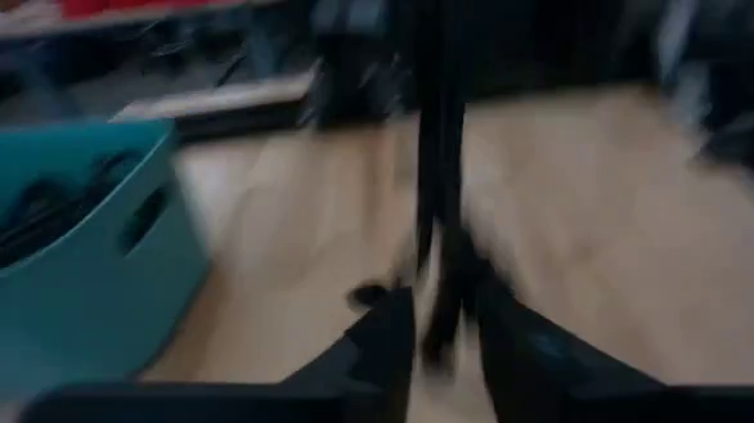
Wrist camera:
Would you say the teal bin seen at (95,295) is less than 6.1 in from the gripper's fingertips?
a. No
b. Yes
a.
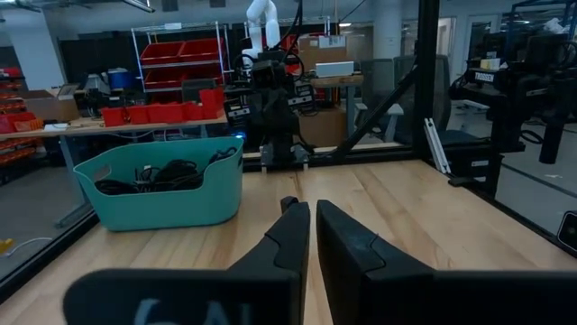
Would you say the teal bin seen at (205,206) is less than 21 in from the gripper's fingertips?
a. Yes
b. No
a.
